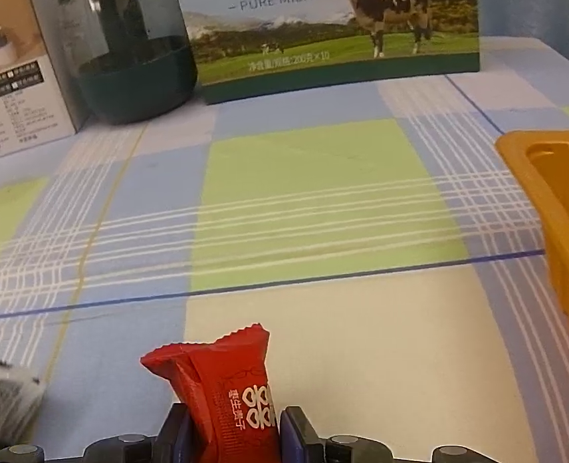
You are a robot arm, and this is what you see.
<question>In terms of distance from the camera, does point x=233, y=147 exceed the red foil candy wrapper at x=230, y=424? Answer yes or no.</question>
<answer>Yes</answer>
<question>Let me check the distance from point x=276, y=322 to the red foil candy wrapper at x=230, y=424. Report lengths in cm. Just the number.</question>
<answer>10.4</answer>
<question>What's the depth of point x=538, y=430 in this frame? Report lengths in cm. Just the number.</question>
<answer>16.3</answer>
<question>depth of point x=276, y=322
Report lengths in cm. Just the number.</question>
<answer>23.0</answer>
